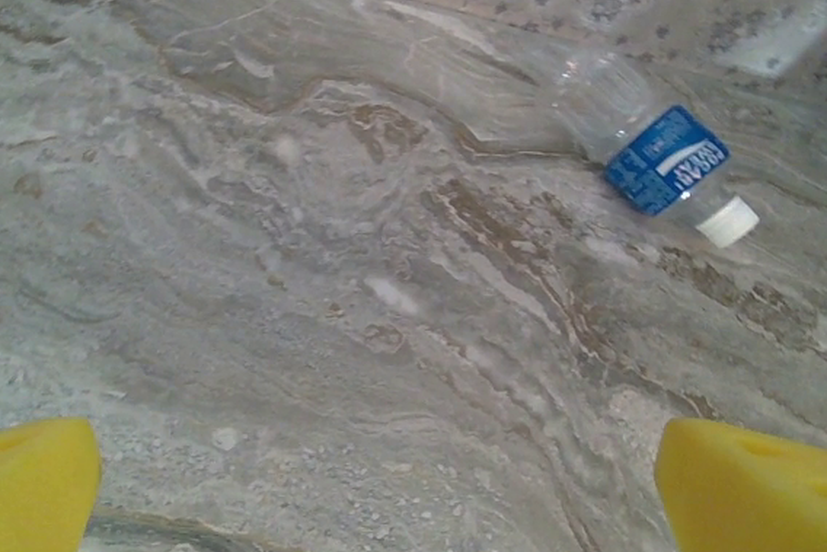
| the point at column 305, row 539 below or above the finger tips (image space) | below |
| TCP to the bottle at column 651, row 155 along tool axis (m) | 0.277 |
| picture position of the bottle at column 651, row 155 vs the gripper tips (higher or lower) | higher |
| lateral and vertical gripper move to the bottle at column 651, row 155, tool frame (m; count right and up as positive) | [0.173, -0.036] |
